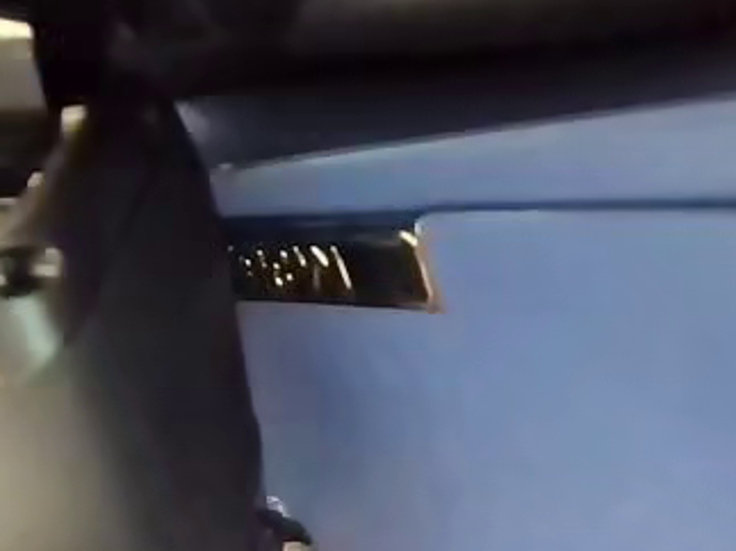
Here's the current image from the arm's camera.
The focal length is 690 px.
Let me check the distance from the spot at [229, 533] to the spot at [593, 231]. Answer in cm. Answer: 5 centimeters.
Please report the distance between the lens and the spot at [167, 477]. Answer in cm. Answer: 6 centimeters.
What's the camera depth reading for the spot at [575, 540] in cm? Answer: 8 centimeters.
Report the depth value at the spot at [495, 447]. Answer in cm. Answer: 7 centimeters.
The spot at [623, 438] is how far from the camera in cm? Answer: 7 centimeters.
